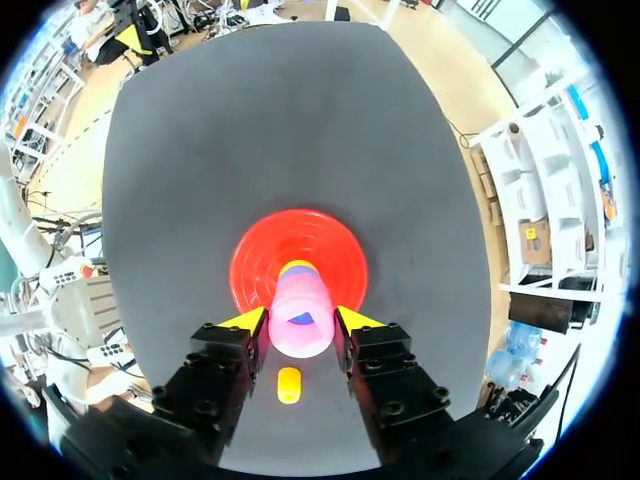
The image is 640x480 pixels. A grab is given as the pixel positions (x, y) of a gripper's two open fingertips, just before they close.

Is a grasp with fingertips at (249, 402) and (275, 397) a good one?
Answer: No

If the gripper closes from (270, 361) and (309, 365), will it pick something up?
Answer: No

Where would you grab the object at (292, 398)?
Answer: [[270, 381], [307, 383]]

